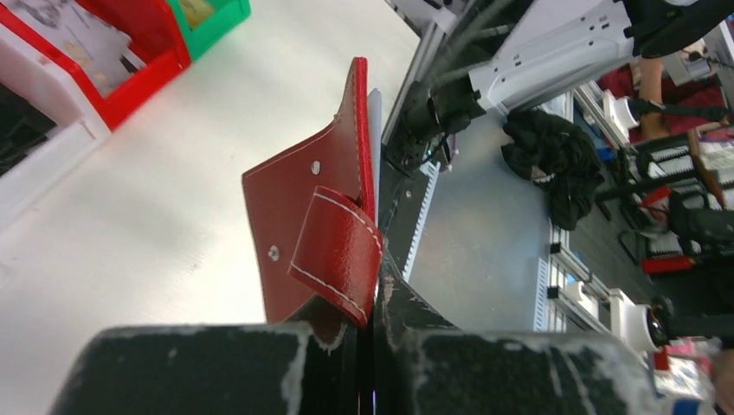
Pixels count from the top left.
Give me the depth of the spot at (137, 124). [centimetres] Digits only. 38.5
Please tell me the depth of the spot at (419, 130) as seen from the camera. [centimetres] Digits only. 62.0
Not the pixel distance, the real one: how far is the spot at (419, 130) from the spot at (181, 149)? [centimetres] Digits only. 36.3
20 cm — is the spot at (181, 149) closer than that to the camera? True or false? false
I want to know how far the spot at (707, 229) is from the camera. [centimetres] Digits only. 330.0
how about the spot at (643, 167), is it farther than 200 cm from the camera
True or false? true
